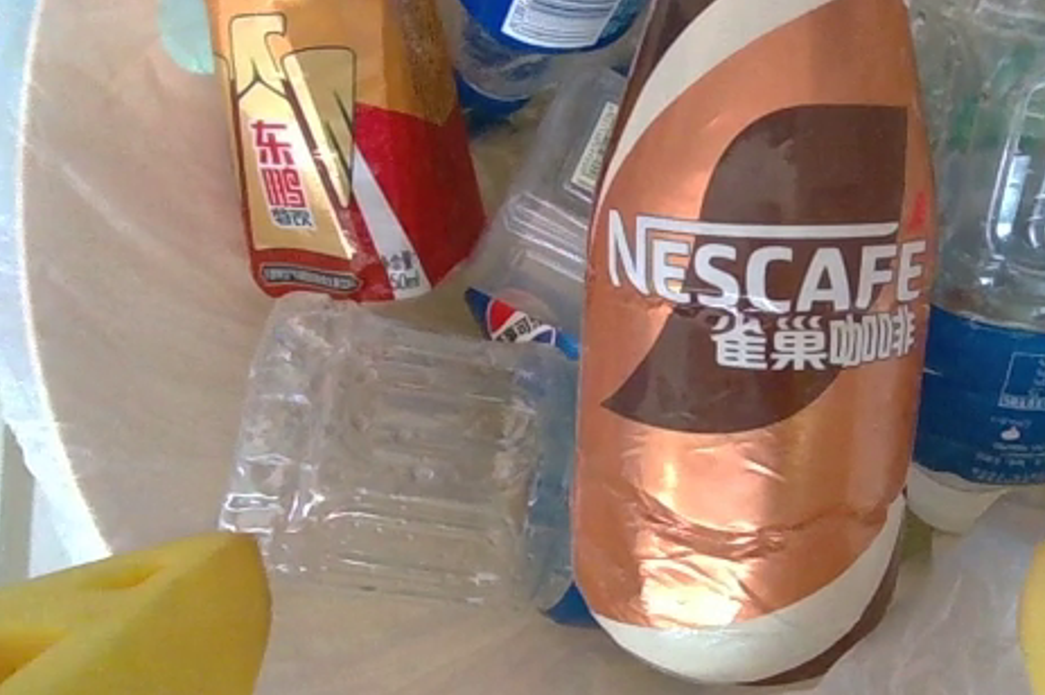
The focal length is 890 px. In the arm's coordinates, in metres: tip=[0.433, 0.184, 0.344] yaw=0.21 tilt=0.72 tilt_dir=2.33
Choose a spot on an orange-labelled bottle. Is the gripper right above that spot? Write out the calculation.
Orange-labelled bottle: pixel (332, 127)
Where the gripper would land: (760, 523)
Offset right in the image ≈ -0.114 m
Offset up in the image ≈ 0.081 m
Image right, in the arm's axes = (cos(yaw), sin(yaw)) = (cos(0.21), sin(0.21)) = (0.978, 0.208)
Image up, in the arm's axes = (-sin(yaw), cos(yaw)) = (-0.208, 0.978)
Move = offset right * image right + offset up * image up = -0.114 * (0.978, 0.208) + 0.081 * (-0.208, 0.978) = (-0.128, 0.056) m
Target = tip + move = (0.433, 0.184) + (-0.128, 0.056) = (0.305, 0.240) m
Length of the move = sqrt((-0.128)^2 + 0.056^2) = 0.140 m
Lined up (within 0.02 m)? 0.140 >= 0.02, so no
